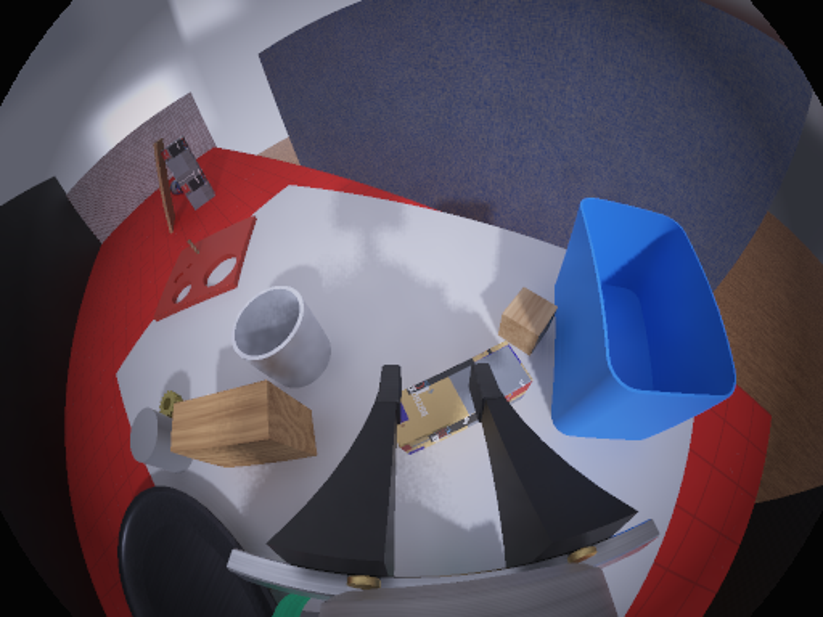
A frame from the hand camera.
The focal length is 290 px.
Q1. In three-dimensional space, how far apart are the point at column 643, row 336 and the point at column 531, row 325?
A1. around 4.3 inches

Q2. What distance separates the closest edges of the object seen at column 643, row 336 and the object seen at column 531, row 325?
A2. around 0.2 inches

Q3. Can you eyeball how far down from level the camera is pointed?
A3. around 53 degrees

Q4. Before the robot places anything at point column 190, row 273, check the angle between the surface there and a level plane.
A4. around 3 degrees

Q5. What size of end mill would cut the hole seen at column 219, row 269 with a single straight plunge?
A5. around 2.1 inches

